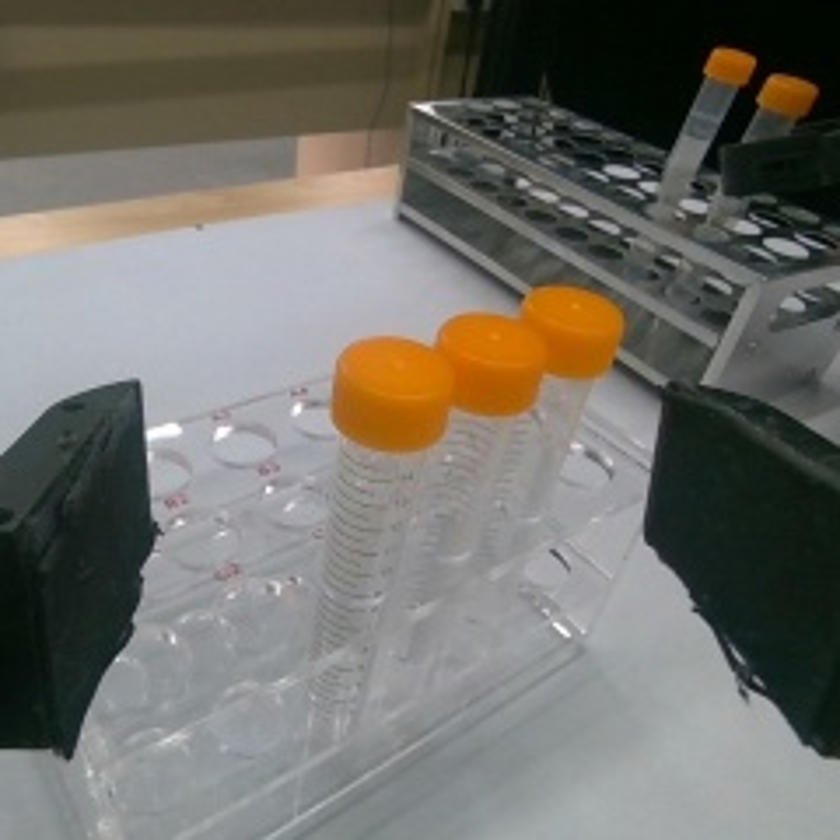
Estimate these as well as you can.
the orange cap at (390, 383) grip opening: 19 mm
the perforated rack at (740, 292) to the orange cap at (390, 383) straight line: 247 mm
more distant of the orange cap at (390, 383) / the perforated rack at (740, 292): the perforated rack
